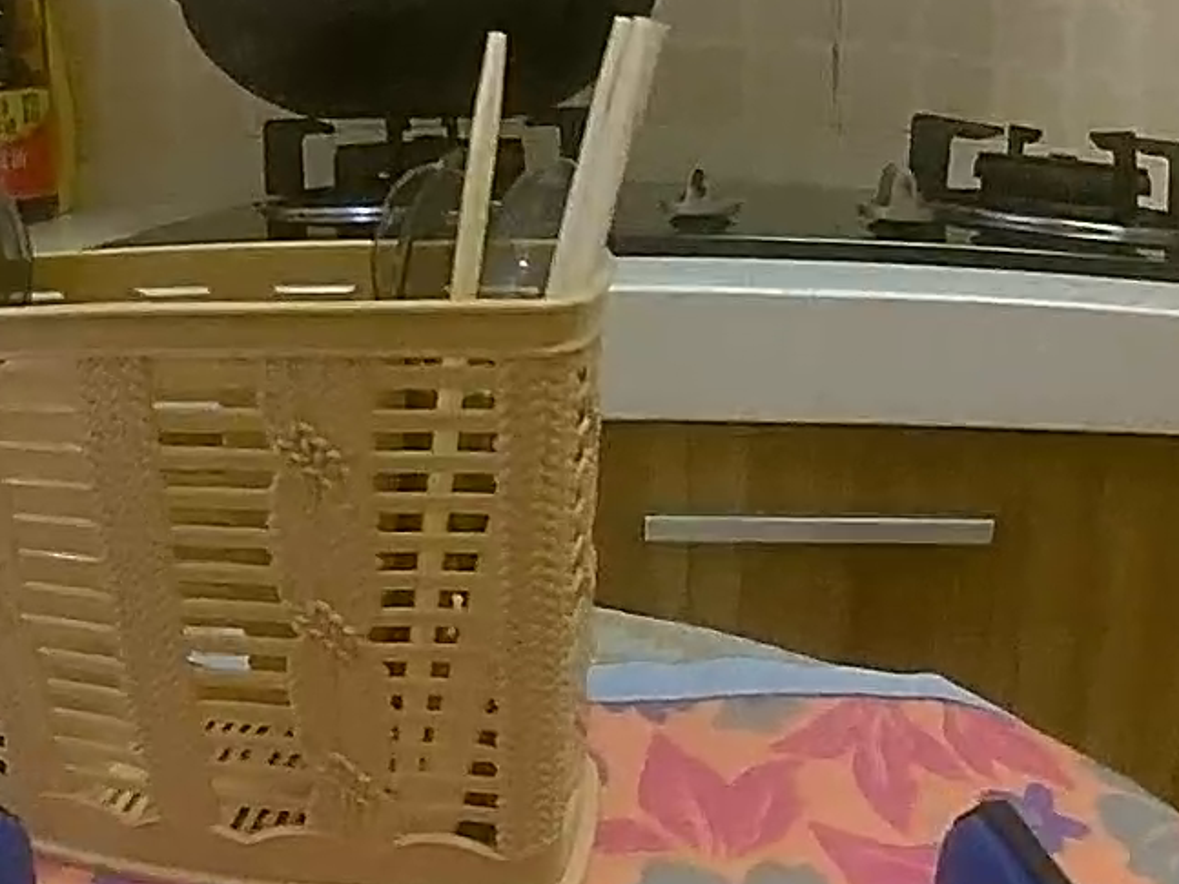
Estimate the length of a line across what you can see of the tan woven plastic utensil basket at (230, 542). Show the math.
Physical span ~ 16.2 cm
Opposite edges: (198, 882), (207, 248)
Apparent span = sqrt((207 - 198)**2 + (882 - 248)**2) = 634 px
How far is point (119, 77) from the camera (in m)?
0.975
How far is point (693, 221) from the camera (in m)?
0.519
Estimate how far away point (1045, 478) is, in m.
0.419
